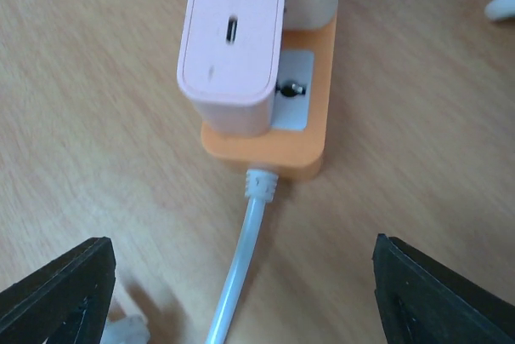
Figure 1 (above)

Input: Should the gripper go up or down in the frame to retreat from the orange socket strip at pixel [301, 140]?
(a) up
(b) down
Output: (b)
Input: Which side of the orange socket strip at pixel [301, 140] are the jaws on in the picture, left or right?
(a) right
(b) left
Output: (b)
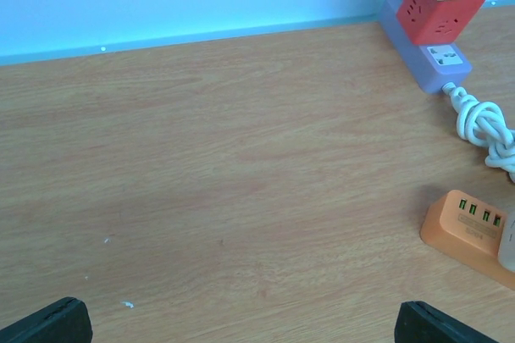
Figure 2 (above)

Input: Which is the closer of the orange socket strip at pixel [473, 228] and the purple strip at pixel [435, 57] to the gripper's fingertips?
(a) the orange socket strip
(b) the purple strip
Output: (a)
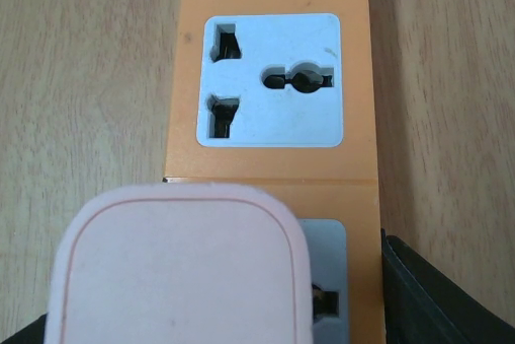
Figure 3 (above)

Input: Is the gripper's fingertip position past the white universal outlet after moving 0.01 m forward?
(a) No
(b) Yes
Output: (a)
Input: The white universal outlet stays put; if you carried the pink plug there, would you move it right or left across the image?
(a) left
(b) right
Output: (b)
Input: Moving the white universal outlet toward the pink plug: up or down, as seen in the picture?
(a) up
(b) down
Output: (b)
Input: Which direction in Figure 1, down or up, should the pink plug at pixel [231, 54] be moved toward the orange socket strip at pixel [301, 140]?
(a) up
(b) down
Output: (b)
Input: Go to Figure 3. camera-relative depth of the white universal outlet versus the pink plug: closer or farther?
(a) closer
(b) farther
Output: (b)
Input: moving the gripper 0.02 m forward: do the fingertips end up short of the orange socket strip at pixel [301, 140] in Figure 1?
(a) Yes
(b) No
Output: (a)
